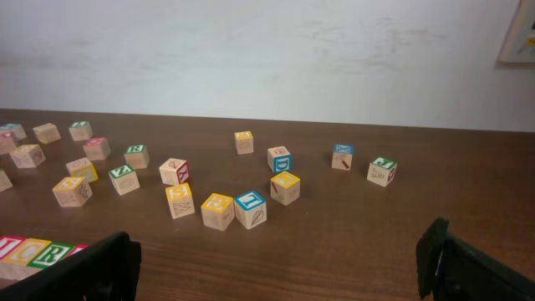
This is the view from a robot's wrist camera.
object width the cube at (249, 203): 42 mm
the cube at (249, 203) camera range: 334 mm
